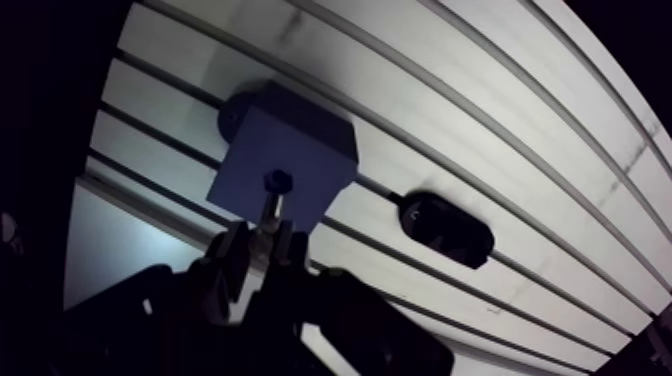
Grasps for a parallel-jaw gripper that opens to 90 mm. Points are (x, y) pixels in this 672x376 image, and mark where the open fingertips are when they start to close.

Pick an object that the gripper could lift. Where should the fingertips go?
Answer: [[426, 255], [480, 201]]

